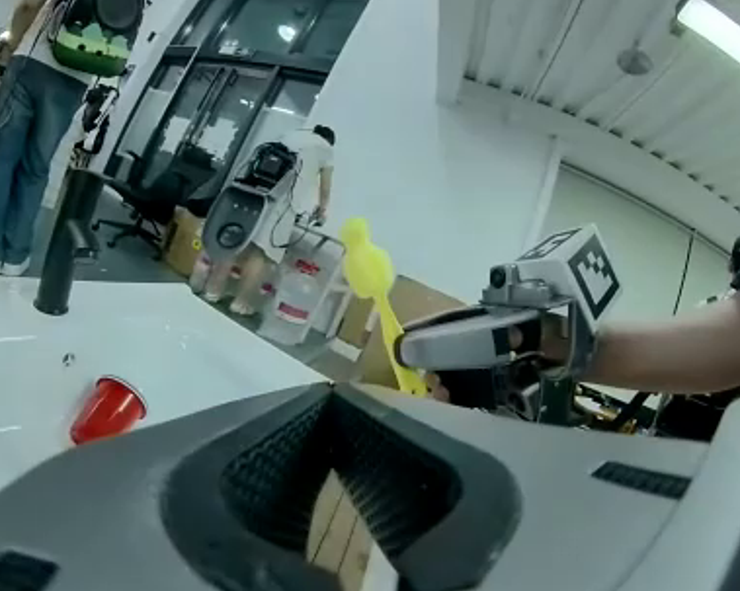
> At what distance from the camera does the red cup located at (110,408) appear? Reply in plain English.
Approximately 0.25 m.
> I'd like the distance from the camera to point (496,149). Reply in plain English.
2.40 m, roughly.
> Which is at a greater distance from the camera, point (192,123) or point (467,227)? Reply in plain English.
Point (192,123) is the more distant one.
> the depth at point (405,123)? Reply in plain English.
Around 2.49 m.
